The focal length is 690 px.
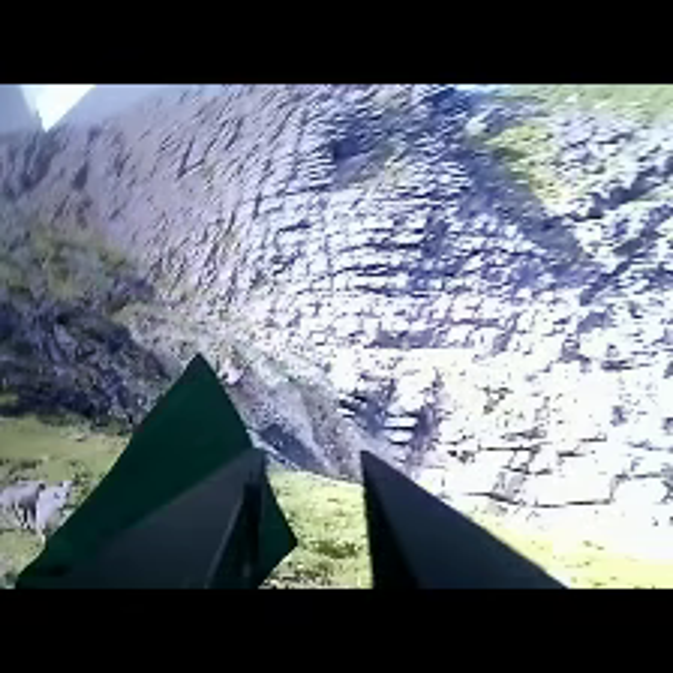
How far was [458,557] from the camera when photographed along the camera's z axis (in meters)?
0.131

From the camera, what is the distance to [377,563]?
0.175 m

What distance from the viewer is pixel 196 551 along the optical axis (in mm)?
134

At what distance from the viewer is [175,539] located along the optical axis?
5.41 inches

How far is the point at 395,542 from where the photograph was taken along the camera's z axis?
154 mm

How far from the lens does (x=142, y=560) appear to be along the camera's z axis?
13.0cm

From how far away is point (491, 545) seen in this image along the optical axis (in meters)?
0.137

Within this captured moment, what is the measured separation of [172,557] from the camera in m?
0.131
